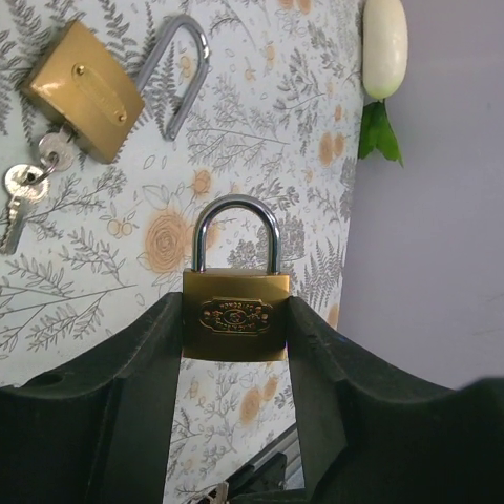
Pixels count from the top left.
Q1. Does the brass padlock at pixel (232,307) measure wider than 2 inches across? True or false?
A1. false

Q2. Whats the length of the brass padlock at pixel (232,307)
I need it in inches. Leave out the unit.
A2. 2.2

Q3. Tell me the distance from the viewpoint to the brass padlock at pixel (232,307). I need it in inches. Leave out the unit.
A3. 5.5

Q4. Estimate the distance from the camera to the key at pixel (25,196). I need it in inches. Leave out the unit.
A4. 7.9

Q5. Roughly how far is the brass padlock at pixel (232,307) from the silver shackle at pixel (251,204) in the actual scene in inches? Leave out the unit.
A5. 1.4

